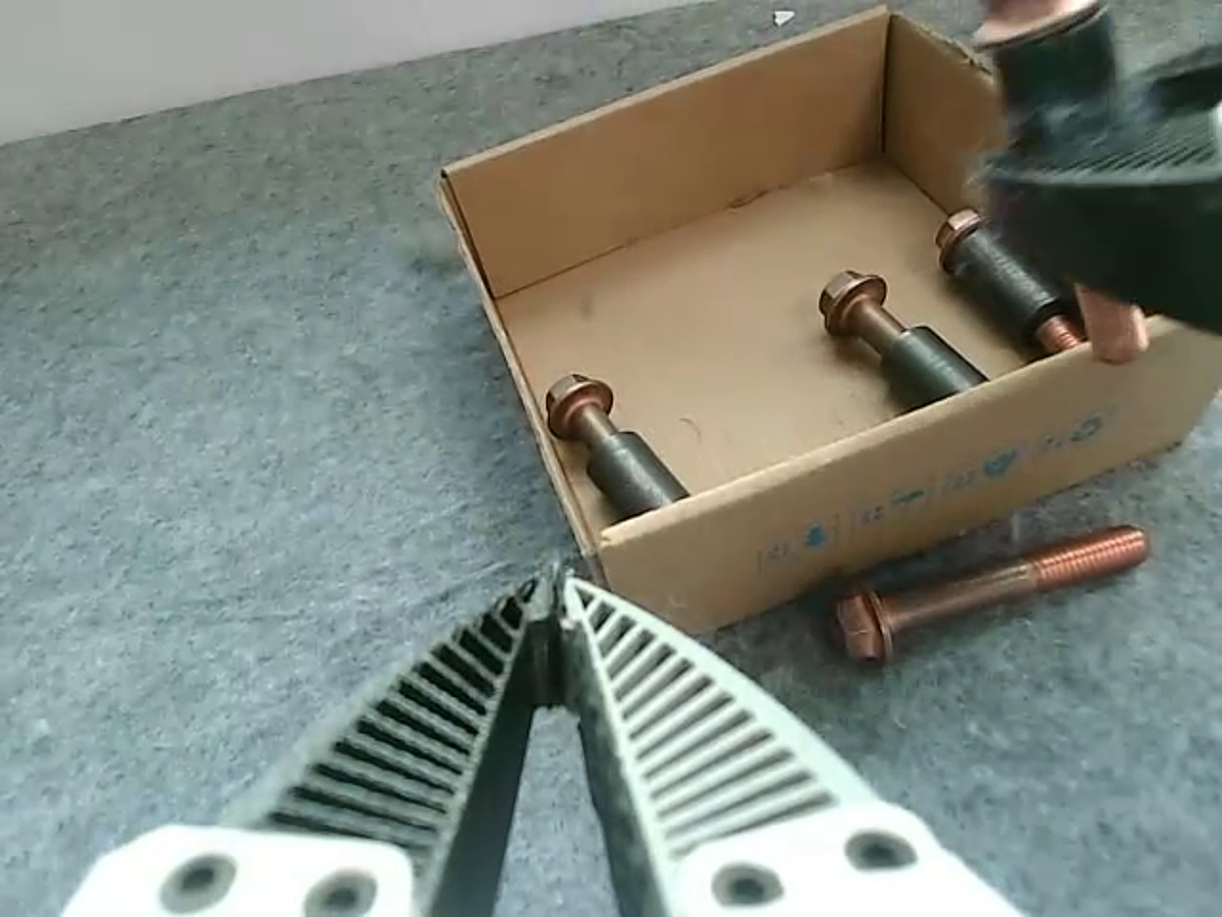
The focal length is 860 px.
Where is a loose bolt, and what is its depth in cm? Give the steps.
Position in the image: (993, 591)
Opposite edges: (840, 633), (1144, 557)
Size in the image = sqrt((1144 - 840)^2 + (633 - 557)^2) = 313 px
Physical size: about 7.3 cm
Distance from the camera = focal length * physical size / size in the image = 860 * 7.3 / 313 = 20.1 cm
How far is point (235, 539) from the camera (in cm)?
25.9
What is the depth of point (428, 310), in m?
0.308
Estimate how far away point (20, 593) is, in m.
0.262
